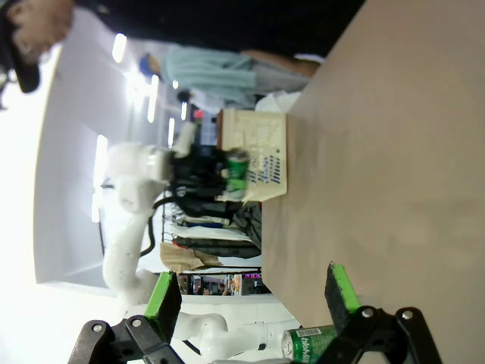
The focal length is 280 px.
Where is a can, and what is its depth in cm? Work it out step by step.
Location: (238, 157)
Endpoints: (228, 174), (247, 174)
Size in the image = 247 - 228 = 19 px
Actual size ≈ 4.7 cm
Distance = focal length * actual size / size in the image = 280 * 4.7 / 19 = 69.3 cm
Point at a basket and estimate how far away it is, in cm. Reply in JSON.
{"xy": [256, 132], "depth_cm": 81.2}
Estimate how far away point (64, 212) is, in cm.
233.0
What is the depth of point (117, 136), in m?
3.46
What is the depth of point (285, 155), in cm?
83.1
